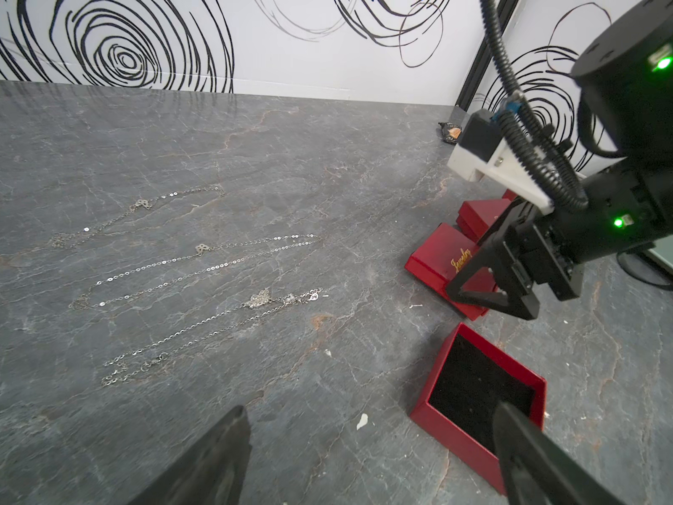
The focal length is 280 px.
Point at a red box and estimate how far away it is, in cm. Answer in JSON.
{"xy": [470, 358], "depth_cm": 23.5}
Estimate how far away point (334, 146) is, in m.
0.46
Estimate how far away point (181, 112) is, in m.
0.40
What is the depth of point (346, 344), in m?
0.24
